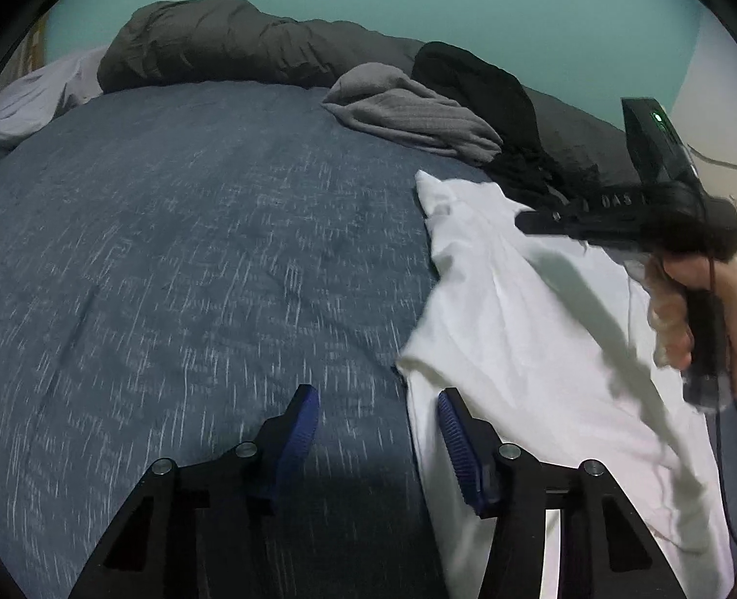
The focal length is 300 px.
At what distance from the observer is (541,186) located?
40.5 cm

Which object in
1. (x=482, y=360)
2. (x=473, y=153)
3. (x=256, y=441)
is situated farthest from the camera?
(x=473, y=153)

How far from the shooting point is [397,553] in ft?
0.237

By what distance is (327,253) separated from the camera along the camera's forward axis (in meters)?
0.168

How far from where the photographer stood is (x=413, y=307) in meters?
0.155

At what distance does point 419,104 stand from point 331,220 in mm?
327

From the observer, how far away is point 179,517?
47mm

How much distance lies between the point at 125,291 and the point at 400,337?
131 millimetres

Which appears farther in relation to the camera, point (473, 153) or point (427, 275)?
point (473, 153)

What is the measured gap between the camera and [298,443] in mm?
81

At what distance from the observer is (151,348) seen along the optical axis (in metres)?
0.094

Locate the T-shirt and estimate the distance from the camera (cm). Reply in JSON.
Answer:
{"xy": [546, 331], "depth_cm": 16.7}

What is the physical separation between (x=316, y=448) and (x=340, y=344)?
0.151 ft

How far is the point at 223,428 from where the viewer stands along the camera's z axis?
0.284 ft

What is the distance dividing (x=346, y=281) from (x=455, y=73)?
2.057 ft

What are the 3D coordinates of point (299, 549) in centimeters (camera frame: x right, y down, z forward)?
(-2.2, 7.6, 6.7)

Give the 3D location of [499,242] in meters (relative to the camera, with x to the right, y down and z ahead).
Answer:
(0.094, -0.042, 0.200)

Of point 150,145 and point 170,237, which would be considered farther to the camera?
point 150,145
